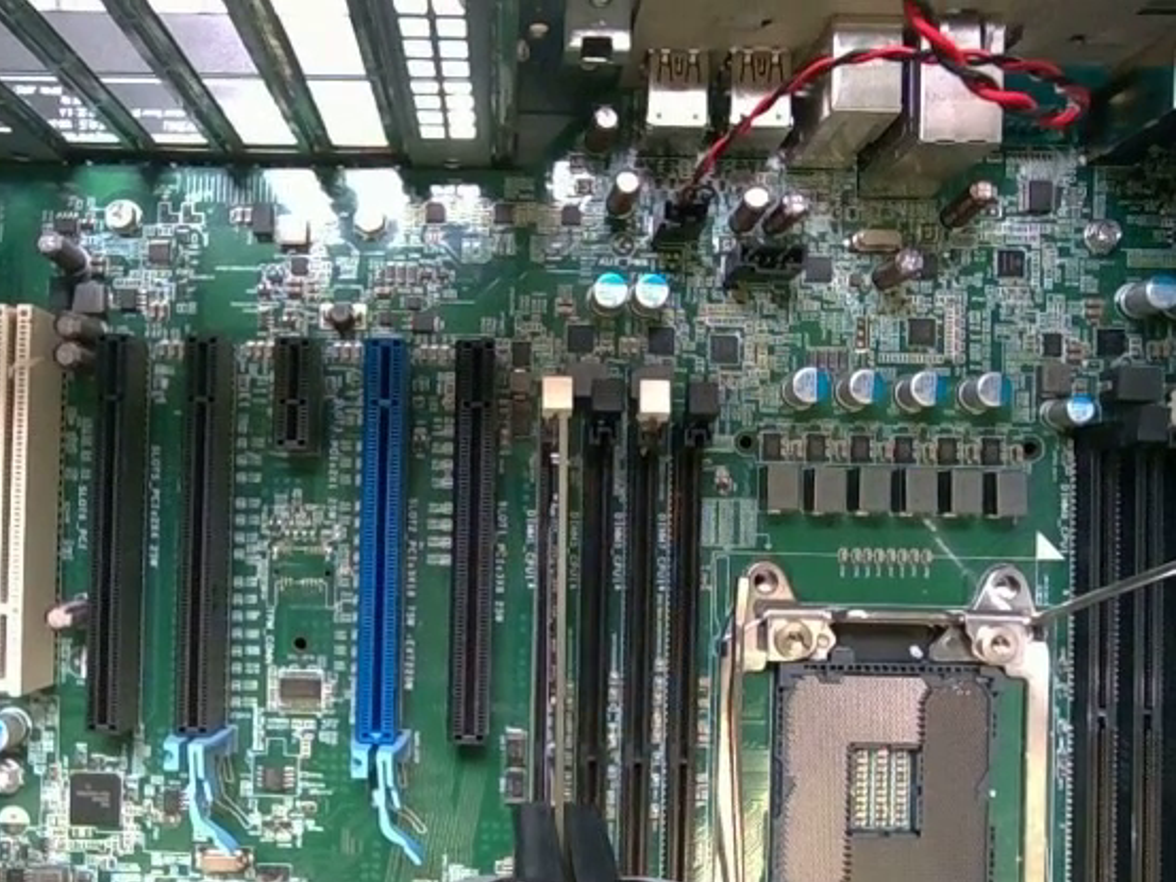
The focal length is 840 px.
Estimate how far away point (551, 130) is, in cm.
19.8
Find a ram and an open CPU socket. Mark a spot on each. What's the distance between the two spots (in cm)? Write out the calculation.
Ram: pixel (553, 636), depth ≈ 19.5 cm
Open CPU socket: pixel (889, 774), depth ≈ 19.4 cm
Difference in the image plane ≈ 8.5 cm
Depth difference = 19.5 − 19.4 = 0.1 cm
Straight-line distance = √(difference in the image plane² + depth difference²) = √(8.5² + 0.1²) = 8.5 cm
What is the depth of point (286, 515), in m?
0.198
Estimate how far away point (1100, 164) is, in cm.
19.6
